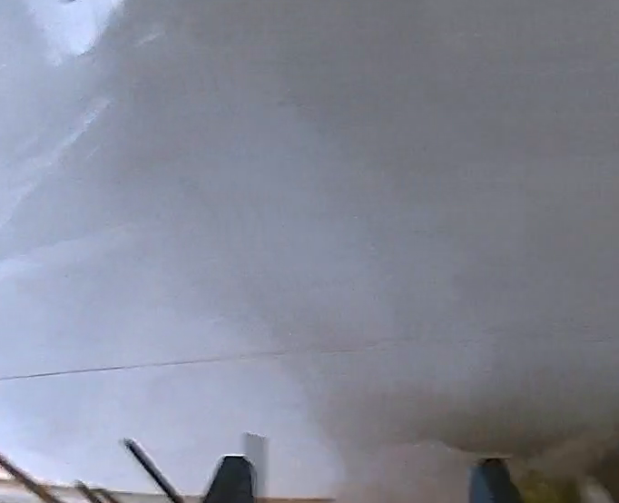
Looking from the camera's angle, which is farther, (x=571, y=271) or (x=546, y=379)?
(x=546, y=379)

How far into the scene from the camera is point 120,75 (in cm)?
21.5

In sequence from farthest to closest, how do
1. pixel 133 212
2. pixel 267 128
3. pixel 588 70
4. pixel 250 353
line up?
pixel 250 353, pixel 133 212, pixel 267 128, pixel 588 70

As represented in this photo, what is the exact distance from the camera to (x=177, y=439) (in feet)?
1.282

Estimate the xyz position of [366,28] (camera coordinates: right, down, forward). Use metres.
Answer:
(0.018, -0.080, 0.188)

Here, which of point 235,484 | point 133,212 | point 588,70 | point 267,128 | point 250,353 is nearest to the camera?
point 235,484

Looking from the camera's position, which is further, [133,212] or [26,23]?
[133,212]

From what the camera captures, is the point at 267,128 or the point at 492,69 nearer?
the point at 492,69

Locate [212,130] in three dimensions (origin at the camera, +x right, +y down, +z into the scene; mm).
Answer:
(-40, -50, 226)

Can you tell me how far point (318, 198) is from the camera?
0.237 m

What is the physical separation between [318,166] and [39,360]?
0.260 meters

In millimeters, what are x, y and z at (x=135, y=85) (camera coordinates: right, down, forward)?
(-72, -69, 217)

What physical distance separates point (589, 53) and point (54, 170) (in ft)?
0.777

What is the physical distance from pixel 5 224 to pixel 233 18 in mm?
179

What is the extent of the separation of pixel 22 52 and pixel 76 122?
0.043 metres

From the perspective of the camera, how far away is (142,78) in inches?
8.47

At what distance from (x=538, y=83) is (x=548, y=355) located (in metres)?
0.147

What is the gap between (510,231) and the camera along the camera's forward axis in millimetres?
228

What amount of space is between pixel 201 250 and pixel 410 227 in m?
0.101

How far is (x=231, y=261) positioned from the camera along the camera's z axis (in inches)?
10.57

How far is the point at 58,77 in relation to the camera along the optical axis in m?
0.219

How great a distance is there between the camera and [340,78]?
20.1 cm

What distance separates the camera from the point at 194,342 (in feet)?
1.028
